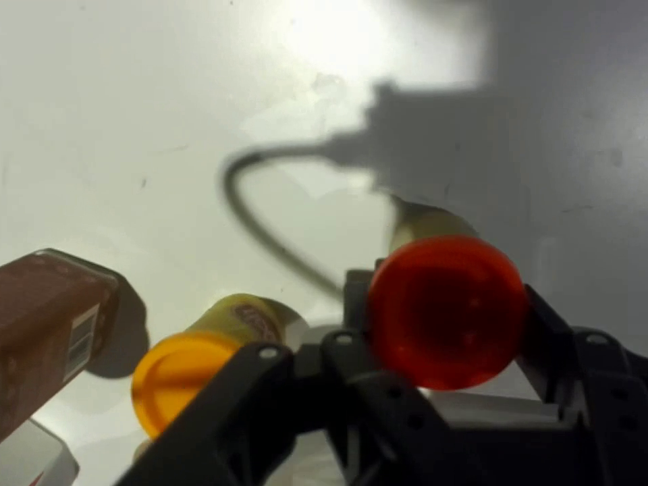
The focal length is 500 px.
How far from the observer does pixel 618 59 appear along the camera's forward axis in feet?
0.566

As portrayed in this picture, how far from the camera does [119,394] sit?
0.834 feet

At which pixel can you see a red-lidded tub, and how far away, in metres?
(446, 310), 0.147 metres

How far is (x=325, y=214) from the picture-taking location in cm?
20.7

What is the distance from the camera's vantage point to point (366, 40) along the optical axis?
0.604 feet

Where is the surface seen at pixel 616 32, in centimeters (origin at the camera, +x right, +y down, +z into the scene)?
(10.3, -7.5, 17.0)

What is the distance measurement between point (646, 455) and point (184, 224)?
0.612 feet

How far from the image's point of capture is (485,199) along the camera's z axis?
0.640 feet

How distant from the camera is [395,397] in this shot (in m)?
0.094

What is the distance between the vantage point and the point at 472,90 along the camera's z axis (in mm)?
184

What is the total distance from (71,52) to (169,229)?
0.080 meters

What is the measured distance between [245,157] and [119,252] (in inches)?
2.98

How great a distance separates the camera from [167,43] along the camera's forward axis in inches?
7.73

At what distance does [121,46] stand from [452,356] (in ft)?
0.561

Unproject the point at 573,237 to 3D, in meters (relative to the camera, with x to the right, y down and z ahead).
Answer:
(0.100, -0.002, 0.194)

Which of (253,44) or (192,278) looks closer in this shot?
(253,44)

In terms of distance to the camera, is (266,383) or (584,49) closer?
(266,383)

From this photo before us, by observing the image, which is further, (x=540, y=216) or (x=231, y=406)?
(x=540, y=216)
